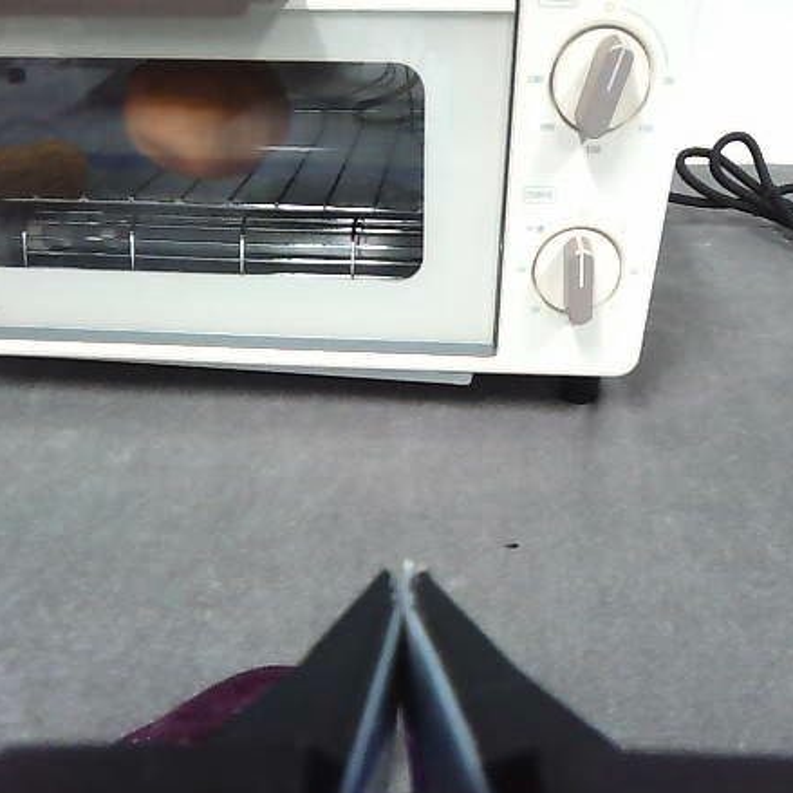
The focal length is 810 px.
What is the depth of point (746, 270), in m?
0.551
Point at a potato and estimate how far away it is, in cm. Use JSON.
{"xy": [206, 112], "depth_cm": 32.7}
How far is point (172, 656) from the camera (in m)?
0.268
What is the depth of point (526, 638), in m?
0.277
